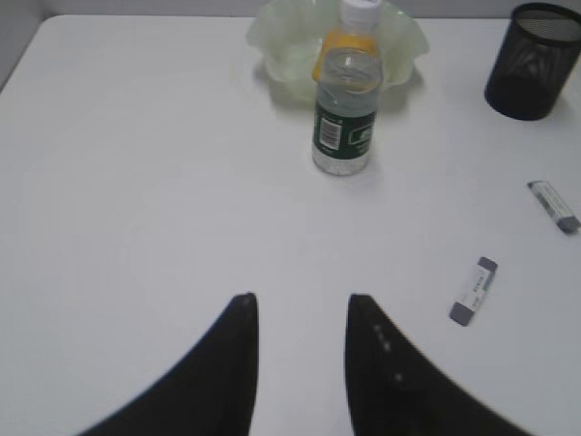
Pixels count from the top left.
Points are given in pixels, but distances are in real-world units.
The distance of the spot at <121, 242> from the spot at <75, 95> is about 0.228 m.
In this image, the depth of the spot at <12, 308> is roughly 0.375 m.
The distance from the camera to the spot at <257, 247> is 0.418 m.
The spot at <568, 406> is at a depth of 0.341 m.
The spot at <75, 95> has a depth from the camera of 0.545 m.
The depth of the spot at <121, 242> is 0.417 m.
Looking at the spot at <14, 324> and the spot at <255, 55>, the camera sits closer to the spot at <14, 324>.
distance from the spot at <568, 406> to the spot at <255, 55> is roughly 0.496 m
